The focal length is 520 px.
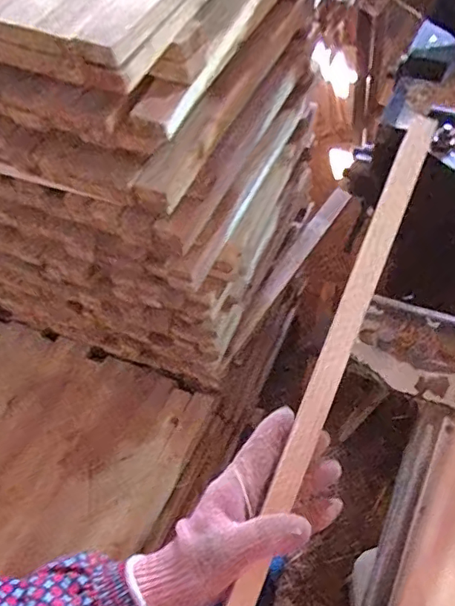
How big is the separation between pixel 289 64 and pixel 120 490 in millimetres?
763

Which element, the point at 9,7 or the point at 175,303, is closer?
the point at 9,7

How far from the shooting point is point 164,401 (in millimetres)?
1051

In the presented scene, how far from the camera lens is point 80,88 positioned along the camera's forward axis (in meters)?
0.56

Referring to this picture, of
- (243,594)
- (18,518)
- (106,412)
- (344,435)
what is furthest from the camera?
(344,435)

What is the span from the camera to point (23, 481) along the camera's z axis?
3.294 feet

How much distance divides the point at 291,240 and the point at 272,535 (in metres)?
0.91

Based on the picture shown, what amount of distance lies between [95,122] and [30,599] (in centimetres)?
45.5

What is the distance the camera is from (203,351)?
93.8 centimetres

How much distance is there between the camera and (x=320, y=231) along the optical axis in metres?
1.17

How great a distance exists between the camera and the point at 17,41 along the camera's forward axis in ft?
1.79

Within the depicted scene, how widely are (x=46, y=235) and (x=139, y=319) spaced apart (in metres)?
0.19

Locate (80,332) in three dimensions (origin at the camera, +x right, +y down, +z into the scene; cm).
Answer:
(-31.2, 7.3, 117.1)

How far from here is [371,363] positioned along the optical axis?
1.975 ft

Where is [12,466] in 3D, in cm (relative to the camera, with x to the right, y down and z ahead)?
(-41.6, 32.4, 103.2)

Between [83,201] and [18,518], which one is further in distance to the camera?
[18,518]

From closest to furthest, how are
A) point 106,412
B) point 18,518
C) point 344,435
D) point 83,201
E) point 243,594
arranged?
point 243,594, point 83,201, point 18,518, point 106,412, point 344,435

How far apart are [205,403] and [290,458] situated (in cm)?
69.8

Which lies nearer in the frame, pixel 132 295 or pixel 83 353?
pixel 132 295

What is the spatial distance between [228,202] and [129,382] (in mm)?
481

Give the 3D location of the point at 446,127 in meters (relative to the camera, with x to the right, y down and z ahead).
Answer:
(0.331, -0.258, 0.803)

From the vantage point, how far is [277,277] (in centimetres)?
110.9

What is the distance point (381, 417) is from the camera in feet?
4.44
